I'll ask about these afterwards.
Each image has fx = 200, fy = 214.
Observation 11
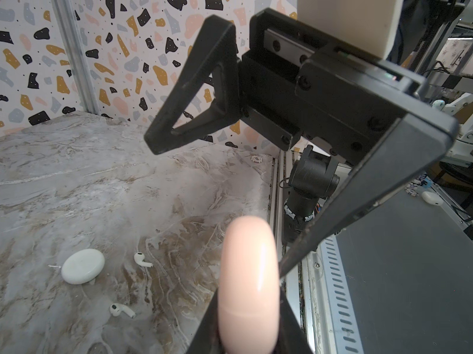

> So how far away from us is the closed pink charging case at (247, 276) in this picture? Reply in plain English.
Depth: 6.3 centimeters.
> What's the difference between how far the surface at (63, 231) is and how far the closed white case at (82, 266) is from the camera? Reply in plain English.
About 6.3 centimeters further away.
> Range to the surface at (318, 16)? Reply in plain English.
Roughly 10.8 centimeters from the viewpoint.
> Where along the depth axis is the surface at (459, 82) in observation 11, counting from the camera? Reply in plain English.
Its depth is about 50.6 centimeters.
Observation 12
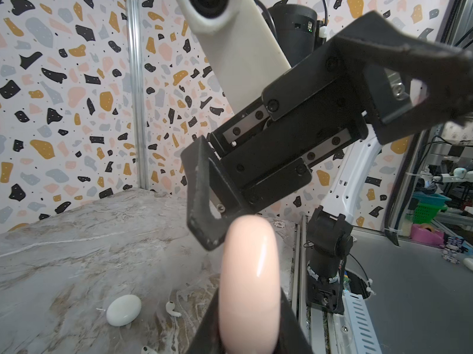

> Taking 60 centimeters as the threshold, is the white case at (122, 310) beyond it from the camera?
no
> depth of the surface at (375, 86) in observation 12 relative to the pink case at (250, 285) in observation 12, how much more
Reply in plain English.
4.6 centimeters, approximately.
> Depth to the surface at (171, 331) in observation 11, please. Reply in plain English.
25.6 centimeters or so.
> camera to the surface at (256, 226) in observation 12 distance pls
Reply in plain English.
7.4 centimeters.
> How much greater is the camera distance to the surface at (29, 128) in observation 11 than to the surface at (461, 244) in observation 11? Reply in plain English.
by 14.5 centimeters
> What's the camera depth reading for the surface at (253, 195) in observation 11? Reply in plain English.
It's roughly 49.9 centimeters from the lens.
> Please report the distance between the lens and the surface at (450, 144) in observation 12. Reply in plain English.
I'd say 55.4 centimeters.
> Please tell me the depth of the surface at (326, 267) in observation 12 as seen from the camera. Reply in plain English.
About 41.4 centimeters.
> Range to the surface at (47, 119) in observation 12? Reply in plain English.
Close to 60.6 centimeters.
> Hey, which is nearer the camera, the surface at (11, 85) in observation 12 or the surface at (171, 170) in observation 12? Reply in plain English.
Should be the surface at (11, 85) in observation 12.
